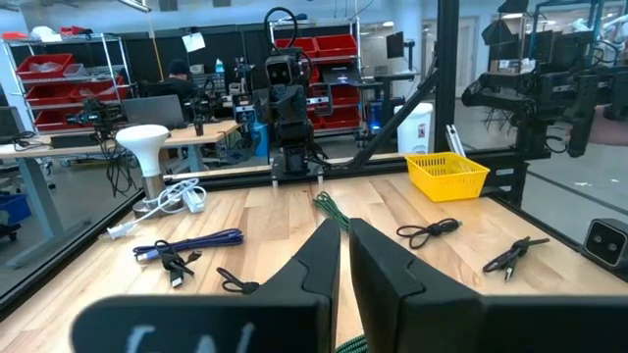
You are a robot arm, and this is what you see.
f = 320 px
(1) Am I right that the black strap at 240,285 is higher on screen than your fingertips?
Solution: No.
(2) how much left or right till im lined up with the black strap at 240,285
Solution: About 10.4 cm to the left.
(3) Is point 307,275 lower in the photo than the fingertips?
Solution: Yes.
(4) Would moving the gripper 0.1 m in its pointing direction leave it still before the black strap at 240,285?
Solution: Yes
